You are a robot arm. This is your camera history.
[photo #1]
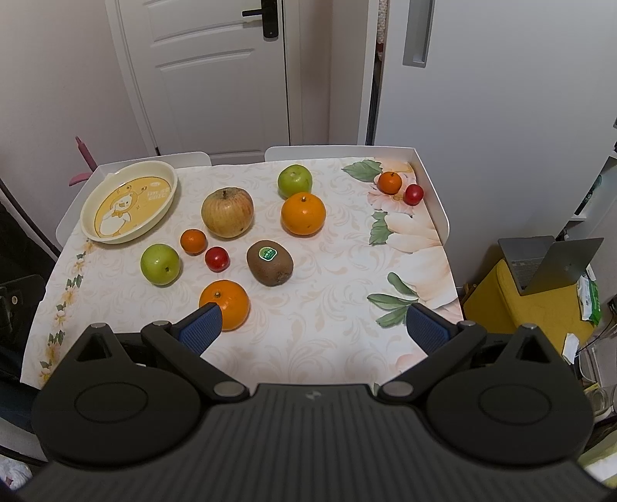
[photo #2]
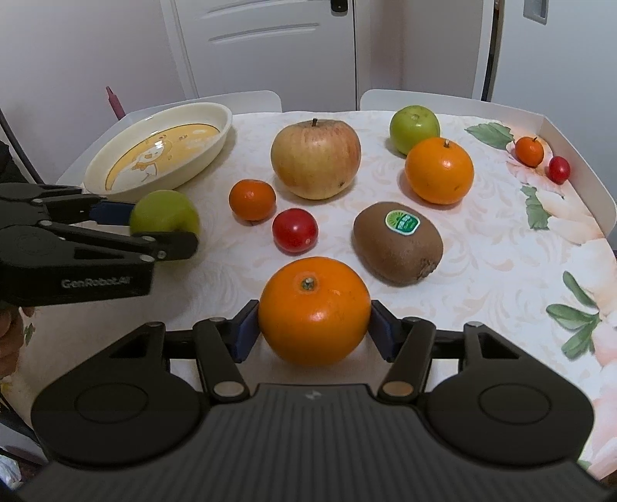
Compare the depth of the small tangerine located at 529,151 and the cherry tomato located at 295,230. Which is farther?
the small tangerine
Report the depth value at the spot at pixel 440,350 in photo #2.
approx. 8.7 centimeters
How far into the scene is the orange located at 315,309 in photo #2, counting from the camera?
approx. 11.4 centimeters
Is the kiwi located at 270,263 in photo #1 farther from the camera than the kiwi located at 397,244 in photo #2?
yes
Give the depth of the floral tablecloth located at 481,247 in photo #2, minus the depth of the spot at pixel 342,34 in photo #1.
-43.6 centimeters
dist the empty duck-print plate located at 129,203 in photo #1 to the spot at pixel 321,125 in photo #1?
approx. 110.5 centimeters
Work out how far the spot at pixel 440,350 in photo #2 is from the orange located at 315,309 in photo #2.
approx. 5.2 centimeters
